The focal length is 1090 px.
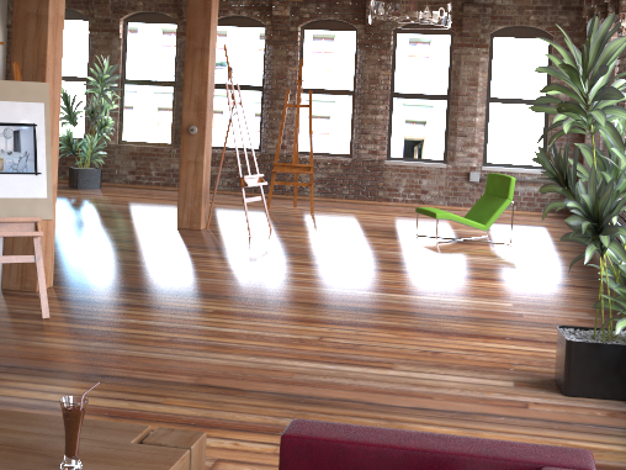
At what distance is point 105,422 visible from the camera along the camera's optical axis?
10.7 ft

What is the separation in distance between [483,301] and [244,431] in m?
4.12

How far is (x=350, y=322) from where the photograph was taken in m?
7.73

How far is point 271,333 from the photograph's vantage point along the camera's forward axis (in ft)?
23.7

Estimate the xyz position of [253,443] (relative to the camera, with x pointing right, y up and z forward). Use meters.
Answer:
(-0.27, -0.92, 4.94)

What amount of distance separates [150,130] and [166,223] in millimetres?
5066

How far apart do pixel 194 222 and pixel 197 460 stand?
9.44 m

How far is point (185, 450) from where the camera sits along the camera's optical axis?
306 centimetres

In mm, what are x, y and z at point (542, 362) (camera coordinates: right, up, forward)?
(1418, -778, 6838)

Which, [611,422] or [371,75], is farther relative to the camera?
[371,75]

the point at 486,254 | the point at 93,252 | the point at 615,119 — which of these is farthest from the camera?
the point at 486,254

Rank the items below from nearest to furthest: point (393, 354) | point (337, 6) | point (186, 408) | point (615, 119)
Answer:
1. point (186, 408)
2. point (615, 119)
3. point (393, 354)
4. point (337, 6)

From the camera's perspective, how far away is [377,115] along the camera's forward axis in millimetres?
16838

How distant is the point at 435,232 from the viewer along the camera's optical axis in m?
13.5

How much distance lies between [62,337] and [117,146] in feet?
36.6

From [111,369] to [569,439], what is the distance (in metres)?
2.48

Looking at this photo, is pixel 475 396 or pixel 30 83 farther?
pixel 30 83

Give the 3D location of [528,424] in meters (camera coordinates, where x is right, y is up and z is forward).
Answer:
(1.06, -0.93, 5.47)

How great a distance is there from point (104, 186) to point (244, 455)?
13166mm

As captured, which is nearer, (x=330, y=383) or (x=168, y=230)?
(x=330, y=383)

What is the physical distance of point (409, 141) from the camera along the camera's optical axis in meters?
16.9

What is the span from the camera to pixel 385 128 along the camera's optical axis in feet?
55.4

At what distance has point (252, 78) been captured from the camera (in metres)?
17.3
